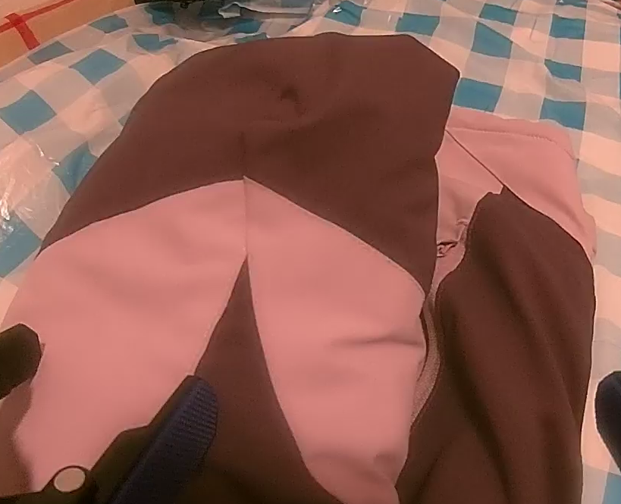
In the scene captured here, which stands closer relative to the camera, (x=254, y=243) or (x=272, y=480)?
(x=272, y=480)

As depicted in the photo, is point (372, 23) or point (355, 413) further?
point (372, 23)

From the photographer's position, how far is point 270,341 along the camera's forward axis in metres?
0.137

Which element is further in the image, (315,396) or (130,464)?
(315,396)

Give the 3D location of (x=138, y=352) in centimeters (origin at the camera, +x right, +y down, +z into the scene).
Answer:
(-5.6, 3.1, 14.1)

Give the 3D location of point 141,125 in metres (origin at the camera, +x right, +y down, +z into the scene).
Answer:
(-0.085, -0.060, 0.214)

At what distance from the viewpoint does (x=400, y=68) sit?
0.619ft

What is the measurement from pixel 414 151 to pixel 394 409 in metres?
0.094

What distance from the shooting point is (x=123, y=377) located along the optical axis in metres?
0.136

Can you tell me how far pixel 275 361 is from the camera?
133 millimetres

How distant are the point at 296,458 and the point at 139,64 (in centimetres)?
55.1

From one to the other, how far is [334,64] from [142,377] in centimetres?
14.8

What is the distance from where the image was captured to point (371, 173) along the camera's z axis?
0.163 meters

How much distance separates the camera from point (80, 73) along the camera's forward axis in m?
0.495

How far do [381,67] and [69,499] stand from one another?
0.186 meters

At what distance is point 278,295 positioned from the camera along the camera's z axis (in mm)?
144

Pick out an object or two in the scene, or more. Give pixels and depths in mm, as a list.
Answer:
- jacket (327, 273): 148 mm

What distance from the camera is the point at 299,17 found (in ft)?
2.390
